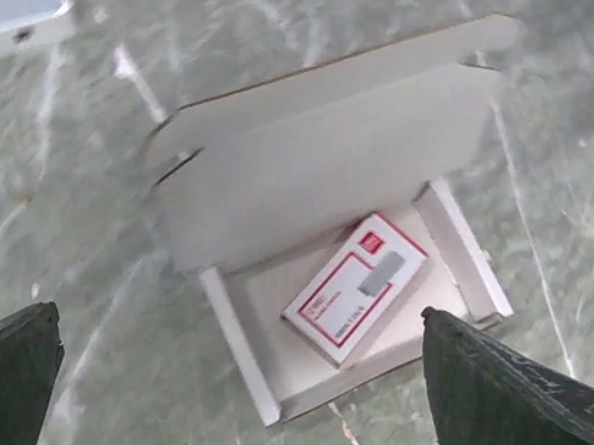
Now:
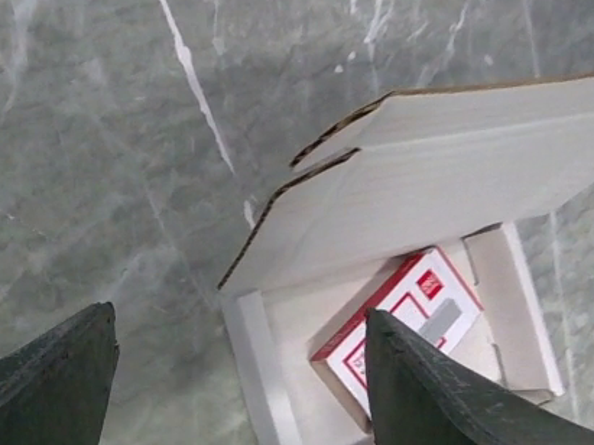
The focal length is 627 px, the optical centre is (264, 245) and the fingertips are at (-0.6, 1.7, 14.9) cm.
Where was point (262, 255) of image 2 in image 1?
[186, 242]
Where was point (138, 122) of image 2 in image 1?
[129, 168]
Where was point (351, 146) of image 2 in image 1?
[189, 147]
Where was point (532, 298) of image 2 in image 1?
[471, 238]
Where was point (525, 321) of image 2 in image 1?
[470, 258]
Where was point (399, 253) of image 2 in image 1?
[346, 223]
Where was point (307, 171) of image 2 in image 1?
[165, 170]
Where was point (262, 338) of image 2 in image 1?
[221, 302]
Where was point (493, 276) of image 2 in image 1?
[438, 227]
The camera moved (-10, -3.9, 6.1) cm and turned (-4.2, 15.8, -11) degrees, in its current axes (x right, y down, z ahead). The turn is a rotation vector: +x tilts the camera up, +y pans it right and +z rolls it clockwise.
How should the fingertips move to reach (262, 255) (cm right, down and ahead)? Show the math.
Same point in image 1: (186, 242)
Lens distortion: small
Without the rotation = (186, 242) rotated by (4.2, -15.8, 11) degrees = (6, 160)
Disparity in x = 6 - 262 = -256 px
Pixels from centre = 6 - 264 = -258 px
Depth = (focal length × move right - pixels from centre × move ahead) / disparity = (627 × (-10) - (-258) × 6.1) / (-256) = (-6270 - (-1573.8)) / (-256) = -4696.2 / (-256) = 18.3 cm
Right of the camera = (x - centre x) × depth / focal length = (262 - 264) × 18.3 / 627 = -0.1 cm
Down from the camera = (y - centre y) × depth / focal length = (255 - 245) × 18.3 / 627 = 0.3 cm
From the fingertips = (right, down, depth) - fingertips = (-0.1, 0.3, 18.3) - (-0.6, 1.7, 14.9) = (0.5, -1.4, 3.4) cm
Would the fingertips close on that exact spot? no
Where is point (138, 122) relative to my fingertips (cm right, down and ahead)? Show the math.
Same point in image 1: (129, 168)
Lens distortion: small
Without the rotation = (129, 168) rotated by (4.2, -15.8, 11) degrees = (-46, 65)
Disparity in x = -46 - 138 = -184 px
Pixels from centre = -46 - 264 = -310 px
Depth = (focal length × move right - pixels from centre × move ahead) / disparity = (627 × (-10) - (-310) × 6.1) / (-184) = (-6270 - (-1891)) / (-184) = -4379 / (-184) = 23.8 cm
Right of the camera = (x - centre x) × depth / focal length = (138 - 264) × 23.8 / 627 = -4.8 cm
Down from the camera = (y - centre y) × depth / focal length = (122 - 245) × 23.8 / 627 = -4.7 cm
From the fingertips = (right, down, depth) - fingertips = (-4.8, -4.7, 23.8) - (-0.6, 1.7, 14.9) = (-4.2, -6.4, 8.9) cm
Would the fingertips close on that exact spot? no
